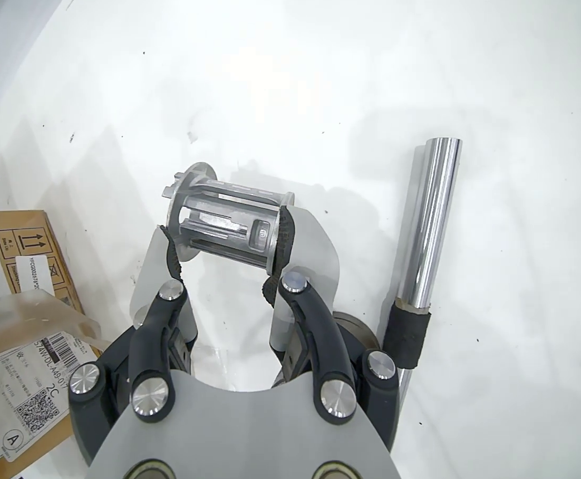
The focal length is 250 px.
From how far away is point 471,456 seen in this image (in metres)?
0.15

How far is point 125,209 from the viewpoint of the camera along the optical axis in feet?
0.73

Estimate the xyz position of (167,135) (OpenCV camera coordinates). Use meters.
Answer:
(-0.102, -0.085, 0.195)

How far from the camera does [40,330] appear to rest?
7.99 inches

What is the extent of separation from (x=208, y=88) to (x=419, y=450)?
28.0 centimetres

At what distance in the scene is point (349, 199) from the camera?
0.524ft

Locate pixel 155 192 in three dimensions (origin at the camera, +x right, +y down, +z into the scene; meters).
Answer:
(-0.119, -0.040, 0.207)

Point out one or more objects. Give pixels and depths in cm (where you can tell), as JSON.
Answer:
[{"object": "slotted metal cylinder", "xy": [219, 213]}, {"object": "black grip", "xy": [407, 335], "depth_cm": 14.3}]

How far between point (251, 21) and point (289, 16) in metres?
0.03

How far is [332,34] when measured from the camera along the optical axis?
0.15 metres

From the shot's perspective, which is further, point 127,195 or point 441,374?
point 127,195

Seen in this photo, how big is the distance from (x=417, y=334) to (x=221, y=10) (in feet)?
0.81

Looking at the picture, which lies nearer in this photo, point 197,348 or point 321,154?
point 321,154

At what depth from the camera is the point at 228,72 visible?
0.563ft

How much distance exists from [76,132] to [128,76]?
0.295 ft

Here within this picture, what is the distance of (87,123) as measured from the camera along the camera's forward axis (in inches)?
8.70

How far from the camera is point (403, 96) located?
0.469 feet
